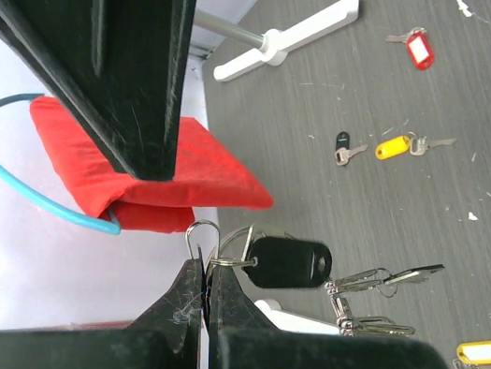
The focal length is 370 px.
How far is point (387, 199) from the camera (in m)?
0.482
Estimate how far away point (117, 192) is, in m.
0.359
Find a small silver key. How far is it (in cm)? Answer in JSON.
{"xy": [343, 154], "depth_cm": 53.7}
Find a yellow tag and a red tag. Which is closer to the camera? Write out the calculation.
Yellow tag: pixel (486, 351), depth ~ 38.0 cm
Red tag: pixel (418, 46), depth ~ 44.3 cm
Depths: 38.0 < 44.3
Closer to the camera: yellow tag
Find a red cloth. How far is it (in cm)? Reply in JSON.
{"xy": [210, 178], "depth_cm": 46.1}
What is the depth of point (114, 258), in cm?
73.8
